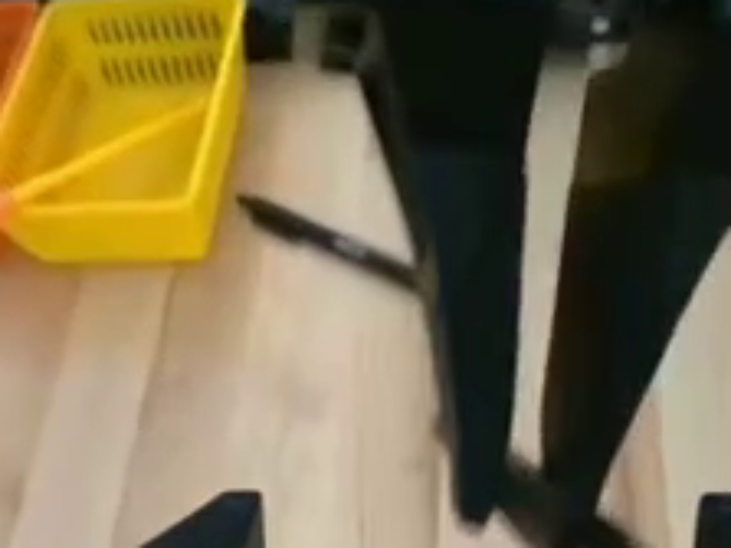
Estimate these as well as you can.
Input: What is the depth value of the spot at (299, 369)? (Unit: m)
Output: Looks like 0.488 meters.
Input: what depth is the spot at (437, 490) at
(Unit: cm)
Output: That's 43.9 centimeters.
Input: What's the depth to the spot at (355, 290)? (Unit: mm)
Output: Around 512 millimeters.
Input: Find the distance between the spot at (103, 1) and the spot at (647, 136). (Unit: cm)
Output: I'd say 49.4 centimeters.
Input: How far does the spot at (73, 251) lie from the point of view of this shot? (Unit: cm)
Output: 53.3 centimeters from the camera.
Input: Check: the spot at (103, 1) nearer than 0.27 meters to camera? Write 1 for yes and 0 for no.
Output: 0
